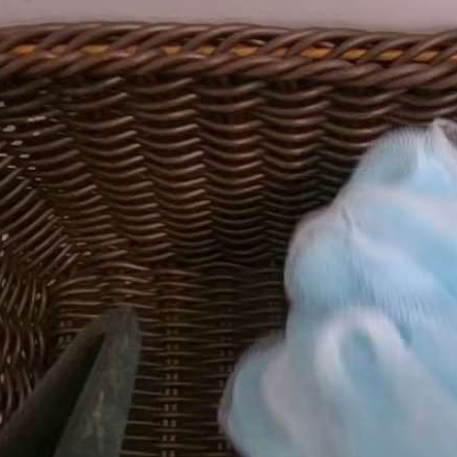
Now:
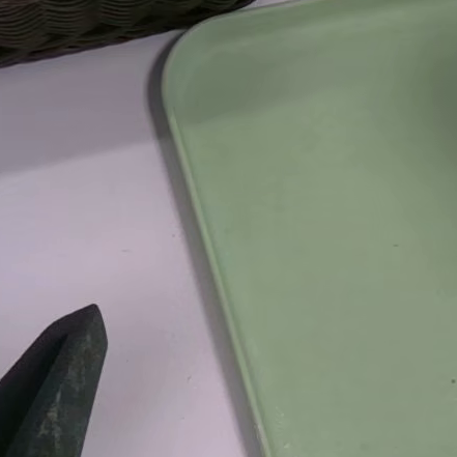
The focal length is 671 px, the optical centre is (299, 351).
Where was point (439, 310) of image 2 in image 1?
out of view
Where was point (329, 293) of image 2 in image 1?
out of view
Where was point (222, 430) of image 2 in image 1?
out of view
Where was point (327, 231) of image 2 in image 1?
out of view
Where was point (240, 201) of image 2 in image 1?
out of view
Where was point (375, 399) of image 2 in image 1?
out of view
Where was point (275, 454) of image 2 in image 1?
out of view
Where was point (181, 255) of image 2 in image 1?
out of view
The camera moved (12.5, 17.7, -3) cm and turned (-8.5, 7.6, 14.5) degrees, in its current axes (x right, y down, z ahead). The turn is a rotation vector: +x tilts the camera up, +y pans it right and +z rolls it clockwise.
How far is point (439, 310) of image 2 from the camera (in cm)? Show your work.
Match in image 1: out of view, so can't triangulate
Estimated depth ≈ 29.5 cm
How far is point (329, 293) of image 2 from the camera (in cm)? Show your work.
Match in image 1: out of view, so can't triangulate
Estimated depth ≈ 29.0 cm
